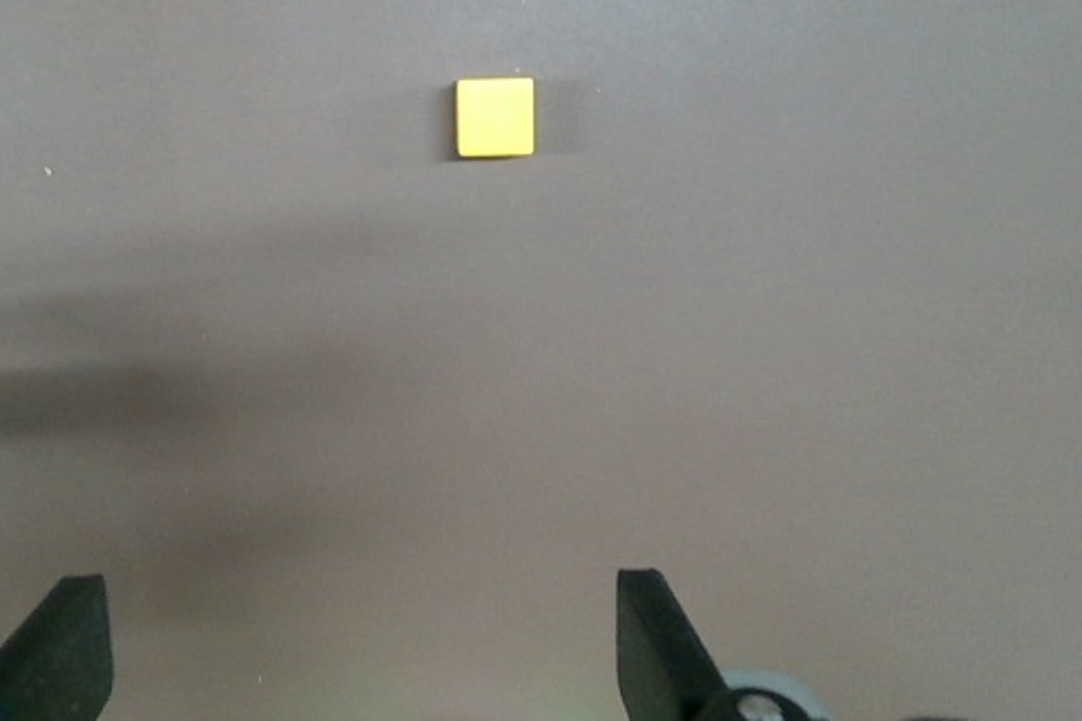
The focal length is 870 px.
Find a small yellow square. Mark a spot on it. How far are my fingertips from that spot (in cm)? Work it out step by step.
Where the fingertips would meet: pixel (363, 585), depth ~ 16.4 cm
Small yellow square: pixel (491, 106), depth ~ 59.3 cm
Ahead = object depth - fingertip depth = 59.3 - 16.4 = 42.9 cm
Right of the fingertips ~ 6.0 cm
Down from the fingertips ~ -17.3 cm
Straight-line distance = sqrt(ahead**2 + right**2 + down**2) = sqrt(42.9**2 + 6.0**2 + (-17.3)**2) = 46.6 cm
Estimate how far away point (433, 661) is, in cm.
70.5
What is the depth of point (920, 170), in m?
0.612
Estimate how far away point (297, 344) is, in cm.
65.2
